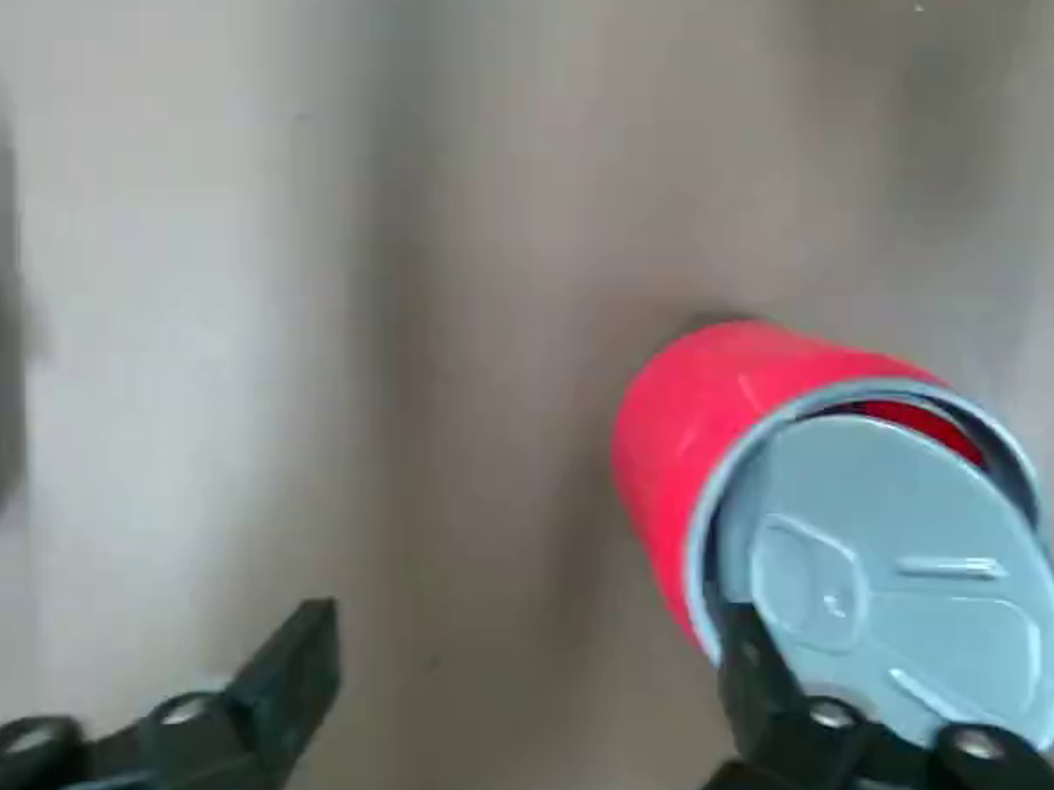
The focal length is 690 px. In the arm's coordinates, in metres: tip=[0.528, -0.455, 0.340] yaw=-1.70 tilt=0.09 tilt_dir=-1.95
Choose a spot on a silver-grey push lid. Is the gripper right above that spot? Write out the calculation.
Silver-grey push lid: at (906, 591)
Where the gripper would land: (525, 391)
Error right in the image ≈ 0.173 m
Error up in the image ≈ -0.065 m
Image right, in the arm's axes = (cos(yaw), sin(yaw)) = (cos(-1.70), sin(-1.70)) = (-0.129, -0.992)
Image up, in the arm's axes = (-sin(yaw), cos(yaw)) = (0.992, -0.129)
Move = error right × image right + error up × image up = 0.173 × (-0.129, -0.992) + (-0.065) × (0.992, -0.129) = (-0.087, -0.163) m
Goal = tip + move = (0.528, -0.455) + (-0.087, -0.163) = (0.441, -0.618) m
Distance to move = √((-0.087)² + (-0.163)²) = 0.185 m
Lined up (within 0.02 m)? 0.185 ≥ 0.02, so no
